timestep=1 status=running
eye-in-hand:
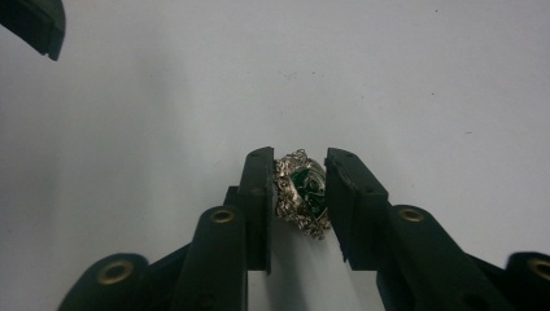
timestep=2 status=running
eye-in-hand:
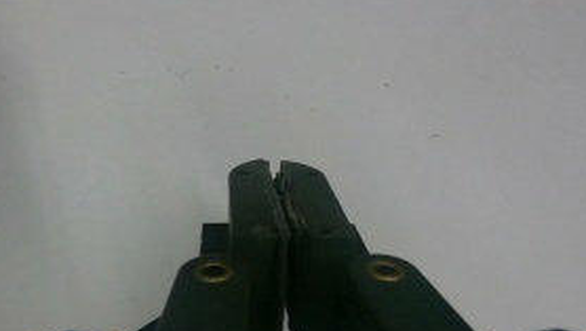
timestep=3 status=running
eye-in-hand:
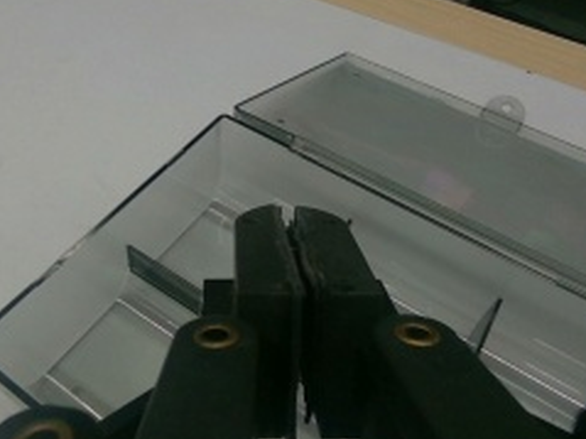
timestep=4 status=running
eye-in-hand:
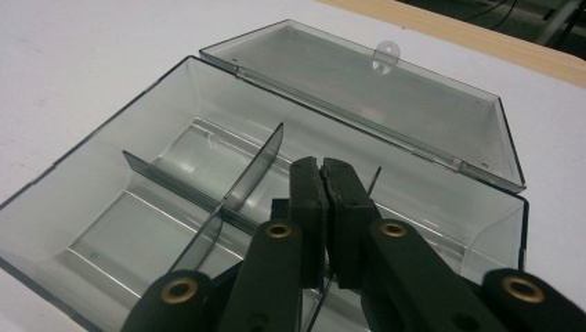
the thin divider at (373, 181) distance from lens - 16.2 centimetres
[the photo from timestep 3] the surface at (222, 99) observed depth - 29.3 centimetres
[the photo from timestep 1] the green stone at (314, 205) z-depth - 9.2 centimetres
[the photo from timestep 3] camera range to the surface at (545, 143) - 29.3 centimetres
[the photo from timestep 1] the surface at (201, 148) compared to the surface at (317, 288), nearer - the surface at (317, 288)
